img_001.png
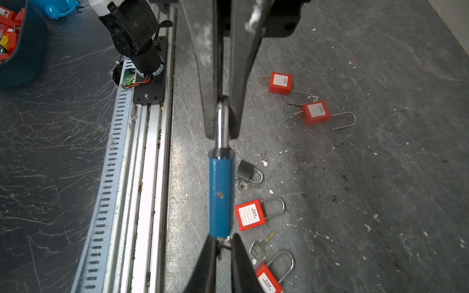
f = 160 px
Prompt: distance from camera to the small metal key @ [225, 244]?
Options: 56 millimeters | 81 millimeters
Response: 81 millimeters

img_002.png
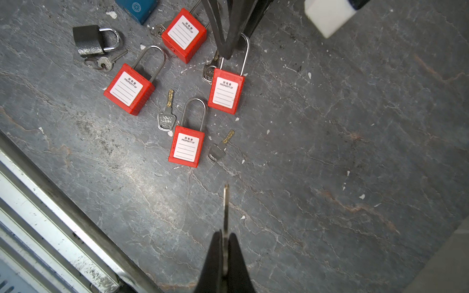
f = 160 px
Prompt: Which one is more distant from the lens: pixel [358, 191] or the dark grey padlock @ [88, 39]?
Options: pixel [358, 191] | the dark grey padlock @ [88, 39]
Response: pixel [358, 191]

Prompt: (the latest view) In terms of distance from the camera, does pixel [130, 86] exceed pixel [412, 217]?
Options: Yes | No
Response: No

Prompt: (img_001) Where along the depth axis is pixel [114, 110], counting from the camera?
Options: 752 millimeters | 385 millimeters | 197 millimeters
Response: 385 millimeters

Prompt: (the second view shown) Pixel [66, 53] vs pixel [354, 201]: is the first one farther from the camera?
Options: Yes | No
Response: No

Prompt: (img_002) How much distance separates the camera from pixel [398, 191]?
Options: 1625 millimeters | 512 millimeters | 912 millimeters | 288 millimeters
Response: 288 millimeters

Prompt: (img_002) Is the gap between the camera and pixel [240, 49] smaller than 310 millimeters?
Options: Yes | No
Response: Yes

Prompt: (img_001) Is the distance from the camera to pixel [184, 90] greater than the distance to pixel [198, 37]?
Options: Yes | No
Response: Yes

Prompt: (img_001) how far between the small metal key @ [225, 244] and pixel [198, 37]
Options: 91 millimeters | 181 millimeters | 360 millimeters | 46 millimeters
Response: 91 millimeters

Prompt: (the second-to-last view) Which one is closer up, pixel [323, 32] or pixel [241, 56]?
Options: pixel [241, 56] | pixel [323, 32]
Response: pixel [241, 56]

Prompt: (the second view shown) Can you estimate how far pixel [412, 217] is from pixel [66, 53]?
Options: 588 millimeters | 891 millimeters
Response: 588 millimeters

